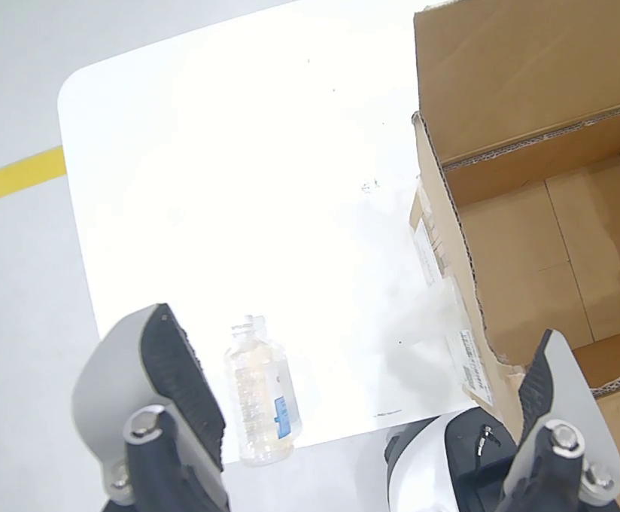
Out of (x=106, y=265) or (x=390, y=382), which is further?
(x=106, y=265)

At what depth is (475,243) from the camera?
450mm

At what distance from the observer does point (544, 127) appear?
0.987ft

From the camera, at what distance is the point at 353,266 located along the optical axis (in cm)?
47.9

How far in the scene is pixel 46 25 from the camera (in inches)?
55.82

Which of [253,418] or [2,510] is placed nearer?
[253,418]

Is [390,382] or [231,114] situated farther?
[231,114]

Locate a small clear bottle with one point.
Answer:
(261, 397)

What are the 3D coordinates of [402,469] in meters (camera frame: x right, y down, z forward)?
(0.197, 0.464, 0.707)

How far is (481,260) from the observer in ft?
1.459

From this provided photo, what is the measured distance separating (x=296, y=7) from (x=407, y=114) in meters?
0.218

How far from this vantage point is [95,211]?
1.816 feet

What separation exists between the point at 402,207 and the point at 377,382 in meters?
0.234

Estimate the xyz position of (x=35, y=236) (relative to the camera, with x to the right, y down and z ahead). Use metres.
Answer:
(-0.896, -0.060, 1.293)

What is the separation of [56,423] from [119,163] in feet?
3.468

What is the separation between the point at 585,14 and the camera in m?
0.233

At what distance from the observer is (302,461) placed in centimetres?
100.7

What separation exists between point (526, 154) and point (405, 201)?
0.556 feet
